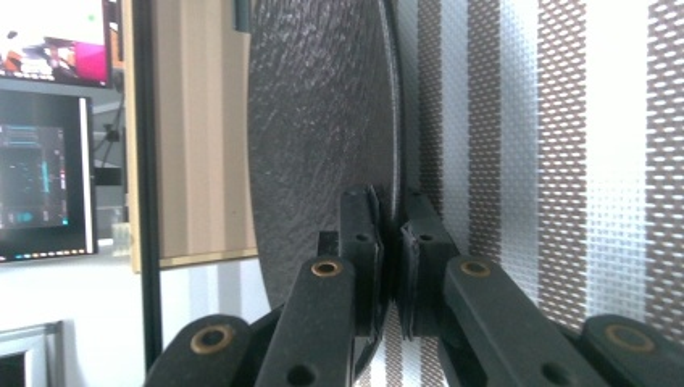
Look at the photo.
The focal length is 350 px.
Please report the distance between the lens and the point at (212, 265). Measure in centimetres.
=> Its depth is about 116.5 centimetres.
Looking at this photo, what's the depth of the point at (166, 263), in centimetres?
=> The depth is 110.5 centimetres.
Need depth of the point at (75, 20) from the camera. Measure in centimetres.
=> That's 123.5 centimetres.
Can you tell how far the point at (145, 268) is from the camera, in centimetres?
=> It's about 81.7 centimetres away.
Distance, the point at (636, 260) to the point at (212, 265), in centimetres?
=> That's roughly 122.1 centimetres.
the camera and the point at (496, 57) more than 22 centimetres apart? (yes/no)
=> no
